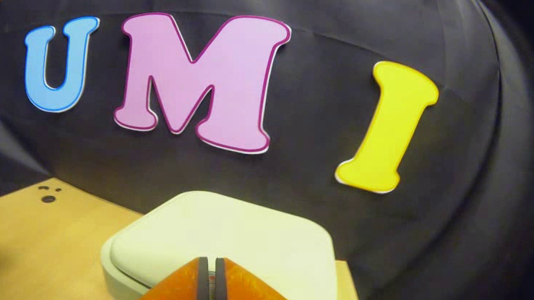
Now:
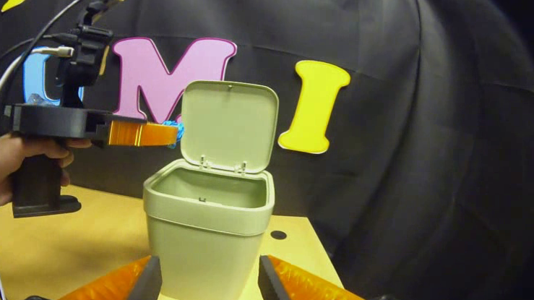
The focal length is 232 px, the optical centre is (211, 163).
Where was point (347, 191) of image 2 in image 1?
[401, 239]
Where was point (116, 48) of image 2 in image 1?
[126, 26]
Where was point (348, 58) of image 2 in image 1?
[436, 68]
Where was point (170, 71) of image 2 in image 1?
[194, 58]
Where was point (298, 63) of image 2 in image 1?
[377, 65]
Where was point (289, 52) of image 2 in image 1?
[365, 47]
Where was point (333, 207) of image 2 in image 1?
[381, 253]
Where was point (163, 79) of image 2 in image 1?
[184, 68]
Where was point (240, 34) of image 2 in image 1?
[296, 15]
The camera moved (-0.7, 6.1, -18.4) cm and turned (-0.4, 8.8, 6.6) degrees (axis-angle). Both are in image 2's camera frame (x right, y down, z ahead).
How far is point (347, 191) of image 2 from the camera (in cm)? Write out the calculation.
Same point in image 1: (401, 239)
Lens distortion: too large to triangulate
Estimated depth: about 66.7 cm
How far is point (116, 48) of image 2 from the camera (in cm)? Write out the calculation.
Same point in image 1: (126, 26)
Lens distortion: too large to triangulate
Estimated depth: about 53.8 cm
